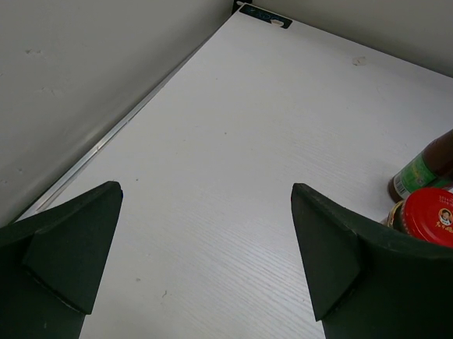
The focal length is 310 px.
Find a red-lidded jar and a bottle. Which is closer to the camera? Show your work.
Red-lidded jar: pixel (435, 216), depth ≈ 25.7 cm
Bottle: pixel (442, 165), depth ≈ 33.4 cm
Depths: 25.7 < 33.4
Answer: red-lidded jar
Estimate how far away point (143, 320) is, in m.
0.327
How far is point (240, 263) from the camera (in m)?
0.364
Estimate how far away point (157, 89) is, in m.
0.535
